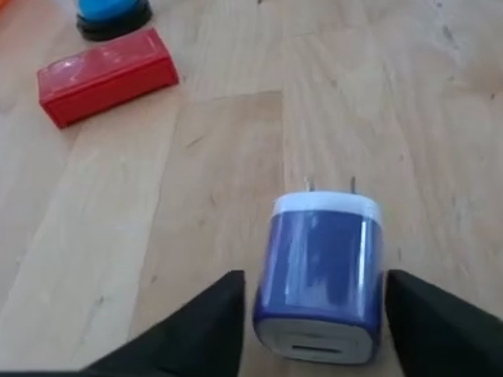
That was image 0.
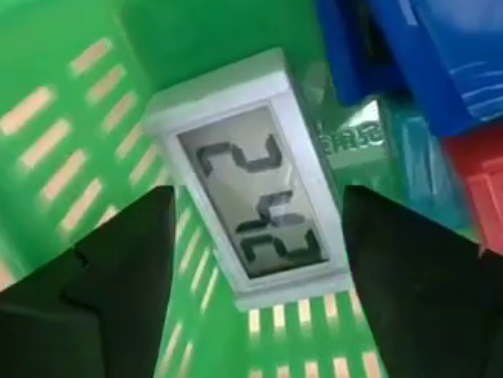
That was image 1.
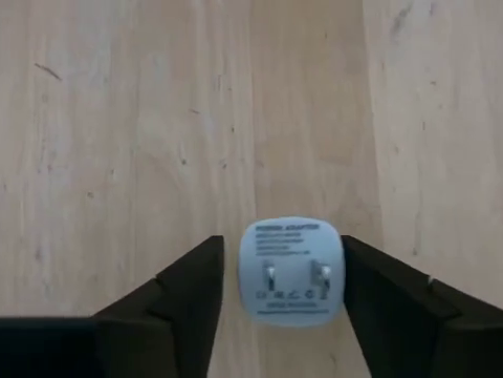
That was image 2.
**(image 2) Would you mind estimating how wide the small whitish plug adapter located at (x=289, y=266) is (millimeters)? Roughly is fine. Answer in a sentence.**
Edge to edge, the small whitish plug adapter located at (x=289, y=266) spans 30 millimetres.

